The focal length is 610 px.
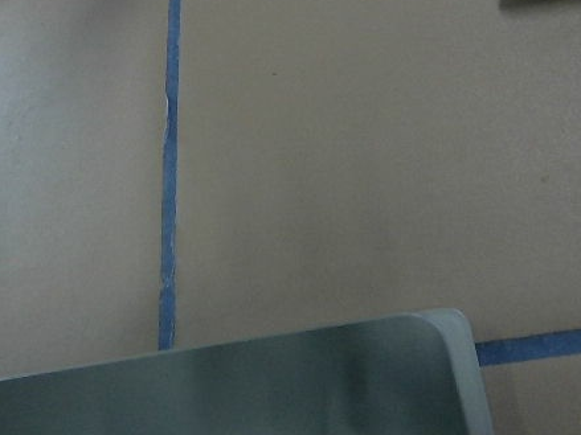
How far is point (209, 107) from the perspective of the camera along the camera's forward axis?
391mm

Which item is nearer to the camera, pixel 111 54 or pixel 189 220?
pixel 189 220

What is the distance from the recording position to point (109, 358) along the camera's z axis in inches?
13.44

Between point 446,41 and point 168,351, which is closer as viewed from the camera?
point 168,351

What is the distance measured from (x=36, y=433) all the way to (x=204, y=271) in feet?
0.411

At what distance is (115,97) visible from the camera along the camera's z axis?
0.429 meters

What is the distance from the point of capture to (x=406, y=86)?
34.3 cm

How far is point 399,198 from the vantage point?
31.7 centimetres

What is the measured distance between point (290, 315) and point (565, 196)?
0.142 meters

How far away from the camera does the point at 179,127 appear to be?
1.293 ft

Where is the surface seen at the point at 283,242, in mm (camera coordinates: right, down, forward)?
(-4, 14, 332)

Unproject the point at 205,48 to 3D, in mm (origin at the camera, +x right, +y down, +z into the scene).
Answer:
(-58, -117, 415)

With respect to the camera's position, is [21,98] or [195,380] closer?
[195,380]

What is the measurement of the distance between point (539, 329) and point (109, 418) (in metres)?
0.213

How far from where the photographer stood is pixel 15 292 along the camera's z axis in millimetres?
389

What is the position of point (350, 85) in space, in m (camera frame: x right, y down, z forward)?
(0.035, -0.078, 0.358)

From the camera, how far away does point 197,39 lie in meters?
0.422

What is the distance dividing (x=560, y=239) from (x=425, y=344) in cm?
7.7

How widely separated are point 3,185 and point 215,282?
204mm

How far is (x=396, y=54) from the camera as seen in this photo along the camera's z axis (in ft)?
1.162

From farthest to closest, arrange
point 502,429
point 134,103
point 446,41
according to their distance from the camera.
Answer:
point 134,103 > point 446,41 > point 502,429

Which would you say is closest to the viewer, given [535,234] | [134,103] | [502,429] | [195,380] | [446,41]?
[502,429]

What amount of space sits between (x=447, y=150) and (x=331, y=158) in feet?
0.205
